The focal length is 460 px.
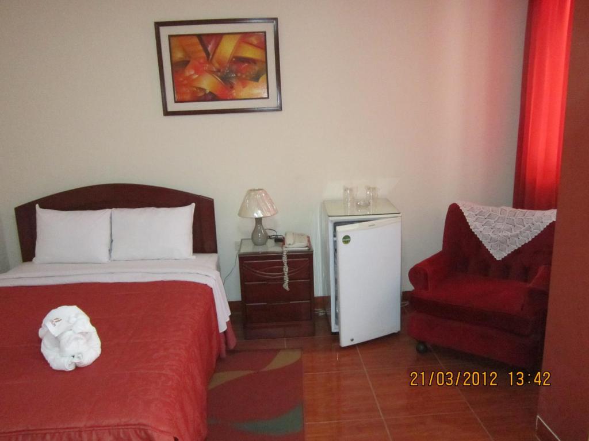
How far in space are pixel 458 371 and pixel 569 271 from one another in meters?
1.07

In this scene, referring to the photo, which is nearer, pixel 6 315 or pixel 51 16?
pixel 6 315

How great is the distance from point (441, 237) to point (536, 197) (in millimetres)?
751

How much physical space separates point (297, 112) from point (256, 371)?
181 centimetres

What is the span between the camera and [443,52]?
10.8 feet

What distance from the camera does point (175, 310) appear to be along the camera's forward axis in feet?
7.90

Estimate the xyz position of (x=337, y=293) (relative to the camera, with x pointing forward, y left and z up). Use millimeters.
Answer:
(3021, -283, -477)

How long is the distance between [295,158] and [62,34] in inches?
72.0

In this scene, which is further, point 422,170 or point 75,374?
point 422,170

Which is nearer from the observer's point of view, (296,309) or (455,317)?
(455,317)

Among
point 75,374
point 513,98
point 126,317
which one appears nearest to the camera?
point 75,374

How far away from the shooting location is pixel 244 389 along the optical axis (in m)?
2.64

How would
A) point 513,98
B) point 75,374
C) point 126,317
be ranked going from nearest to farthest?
1. point 75,374
2. point 126,317
3. point 513,98

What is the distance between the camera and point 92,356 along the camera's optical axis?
1925mm

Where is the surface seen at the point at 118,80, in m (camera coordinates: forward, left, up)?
(3.29, 1.25, 1.00)

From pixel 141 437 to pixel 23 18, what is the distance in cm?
297

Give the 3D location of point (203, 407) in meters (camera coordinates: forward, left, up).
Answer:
(2.21, 0.43, -0.89)

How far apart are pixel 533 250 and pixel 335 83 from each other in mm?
1722

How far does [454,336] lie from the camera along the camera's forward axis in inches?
107

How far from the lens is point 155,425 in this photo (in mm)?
1618

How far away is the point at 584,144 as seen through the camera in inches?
70.0

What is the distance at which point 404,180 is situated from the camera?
3.50 m

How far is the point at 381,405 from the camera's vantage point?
96.7 inches
